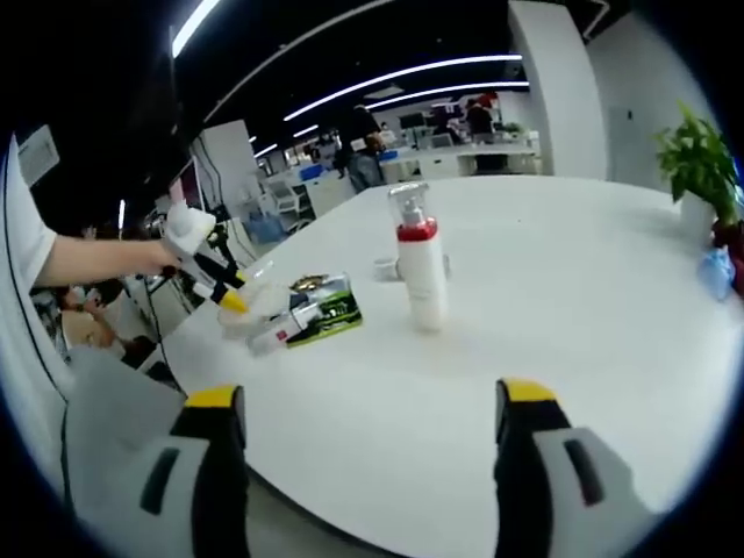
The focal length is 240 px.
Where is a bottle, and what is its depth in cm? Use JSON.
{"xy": [416, 229], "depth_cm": 22.5}
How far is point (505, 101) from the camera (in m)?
3.899
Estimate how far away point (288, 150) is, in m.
4.790
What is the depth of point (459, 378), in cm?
21.5
